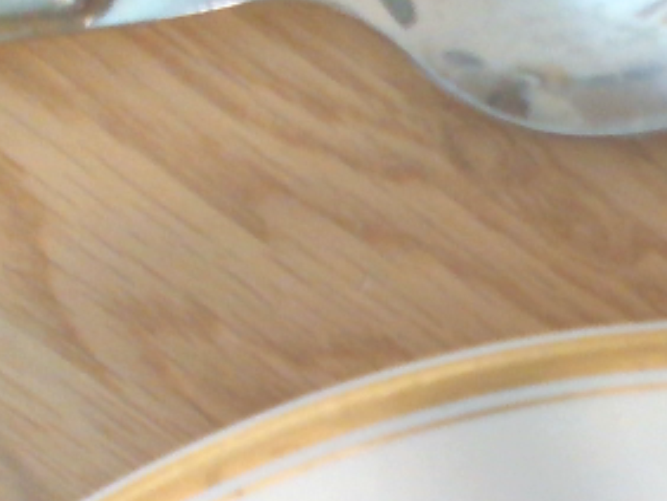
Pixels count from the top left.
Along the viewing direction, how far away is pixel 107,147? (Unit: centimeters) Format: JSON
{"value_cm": 16.6}
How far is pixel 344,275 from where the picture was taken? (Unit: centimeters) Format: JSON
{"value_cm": 16.5}
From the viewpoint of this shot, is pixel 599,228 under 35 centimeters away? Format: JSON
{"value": true}
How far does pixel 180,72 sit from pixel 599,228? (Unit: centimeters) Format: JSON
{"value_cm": 5.0}
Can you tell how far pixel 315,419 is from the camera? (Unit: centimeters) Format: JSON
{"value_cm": 14.0}
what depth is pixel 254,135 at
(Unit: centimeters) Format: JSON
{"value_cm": 16.5}
